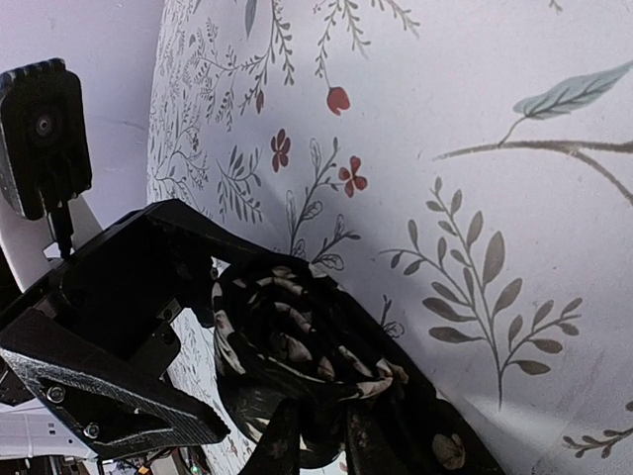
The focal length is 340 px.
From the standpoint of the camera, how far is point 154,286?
5.75 inches

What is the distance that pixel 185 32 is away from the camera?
0.860 ft

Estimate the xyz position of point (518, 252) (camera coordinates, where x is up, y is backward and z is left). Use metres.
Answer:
(-0.004, -0.062, -0.042)

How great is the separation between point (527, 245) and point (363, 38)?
0.075 metres

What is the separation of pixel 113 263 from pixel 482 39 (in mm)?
149

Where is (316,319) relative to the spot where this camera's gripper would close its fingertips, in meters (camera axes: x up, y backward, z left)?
(0.027, -0.007, 0.002)

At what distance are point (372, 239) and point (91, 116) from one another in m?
0.525

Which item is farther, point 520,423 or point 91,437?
point 91,437

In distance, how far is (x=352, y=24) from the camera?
9.4cm

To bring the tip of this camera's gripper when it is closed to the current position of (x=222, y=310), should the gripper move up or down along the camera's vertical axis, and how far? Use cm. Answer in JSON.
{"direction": "up", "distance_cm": 3.1}

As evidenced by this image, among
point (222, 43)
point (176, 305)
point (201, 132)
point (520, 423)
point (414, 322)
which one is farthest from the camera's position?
point (201, 132)

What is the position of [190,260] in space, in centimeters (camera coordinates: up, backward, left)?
(-1.1, -14.3, 5.7)

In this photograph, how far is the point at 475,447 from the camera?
6.8cm

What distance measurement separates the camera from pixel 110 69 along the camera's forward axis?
409 mm

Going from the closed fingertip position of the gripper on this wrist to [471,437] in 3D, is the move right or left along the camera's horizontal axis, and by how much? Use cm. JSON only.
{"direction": "right", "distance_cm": 3.8}

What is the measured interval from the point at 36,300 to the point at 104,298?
0.031 meters

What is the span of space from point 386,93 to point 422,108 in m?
0.014

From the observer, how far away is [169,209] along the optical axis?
14.3 centimetres

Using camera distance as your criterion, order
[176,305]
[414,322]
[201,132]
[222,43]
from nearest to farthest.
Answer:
[414,322] < [176,305] < [222,43] < [201,132]

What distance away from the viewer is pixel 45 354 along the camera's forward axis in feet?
0.236

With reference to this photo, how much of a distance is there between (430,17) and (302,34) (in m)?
0.061

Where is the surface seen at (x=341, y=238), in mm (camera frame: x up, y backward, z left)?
(-1, -108, -8)

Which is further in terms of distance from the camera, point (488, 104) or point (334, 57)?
point (334, 57)

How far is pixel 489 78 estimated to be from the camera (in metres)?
0.062

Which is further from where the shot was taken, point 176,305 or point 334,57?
point 176,305

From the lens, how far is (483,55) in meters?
0.062

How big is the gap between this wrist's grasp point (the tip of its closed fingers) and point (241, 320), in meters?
0.036
